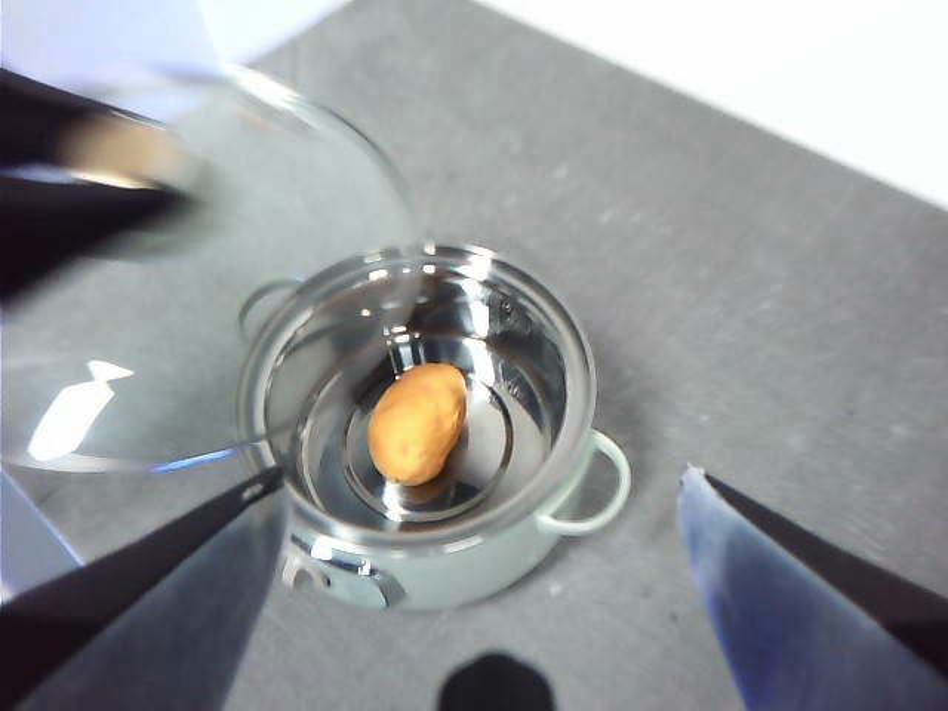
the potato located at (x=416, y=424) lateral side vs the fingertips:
left
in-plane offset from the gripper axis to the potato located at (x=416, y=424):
left: 4.7 cm, then down: 14.0 cm
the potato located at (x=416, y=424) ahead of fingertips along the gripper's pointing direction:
29.6 cm
